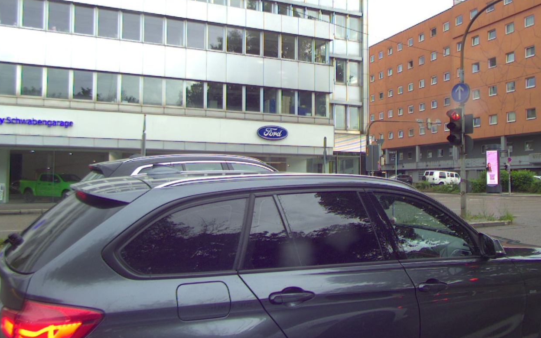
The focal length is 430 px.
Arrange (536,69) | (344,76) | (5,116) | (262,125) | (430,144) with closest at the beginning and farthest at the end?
(5,116), (262,125), (344,76), (536,69), (430,144)

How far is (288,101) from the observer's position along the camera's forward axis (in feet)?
92.6

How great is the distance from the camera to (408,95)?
7696 centimetres

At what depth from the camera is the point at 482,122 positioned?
2471 inches

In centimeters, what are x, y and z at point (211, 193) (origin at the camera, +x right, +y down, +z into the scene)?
(-29, 12, 210)

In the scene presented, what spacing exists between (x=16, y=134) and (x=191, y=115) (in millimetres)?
9201

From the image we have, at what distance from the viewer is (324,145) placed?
28.8 m

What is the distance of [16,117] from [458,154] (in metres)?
65.6

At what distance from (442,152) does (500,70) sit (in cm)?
1741

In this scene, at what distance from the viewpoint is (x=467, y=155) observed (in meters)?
64.9

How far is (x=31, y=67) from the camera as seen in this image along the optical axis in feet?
81.0

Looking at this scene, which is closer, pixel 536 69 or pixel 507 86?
pixel 536 69

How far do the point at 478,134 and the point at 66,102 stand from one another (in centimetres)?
5972

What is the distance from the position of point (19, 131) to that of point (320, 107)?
18.0m

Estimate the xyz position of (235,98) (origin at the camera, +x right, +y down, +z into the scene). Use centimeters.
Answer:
(-277, -534, 3338)

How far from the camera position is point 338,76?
120ft

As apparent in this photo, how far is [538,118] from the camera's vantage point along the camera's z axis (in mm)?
55068

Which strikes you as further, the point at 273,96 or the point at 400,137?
the point at 400,137

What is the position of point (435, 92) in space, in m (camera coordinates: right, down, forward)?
(27.30, -12.19, 71.13)

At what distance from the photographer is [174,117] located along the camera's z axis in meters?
24.8

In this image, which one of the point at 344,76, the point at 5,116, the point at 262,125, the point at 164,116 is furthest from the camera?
the point at 344,76

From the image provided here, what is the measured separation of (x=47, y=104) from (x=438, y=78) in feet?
207

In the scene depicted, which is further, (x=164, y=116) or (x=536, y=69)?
(x=536, y=69)
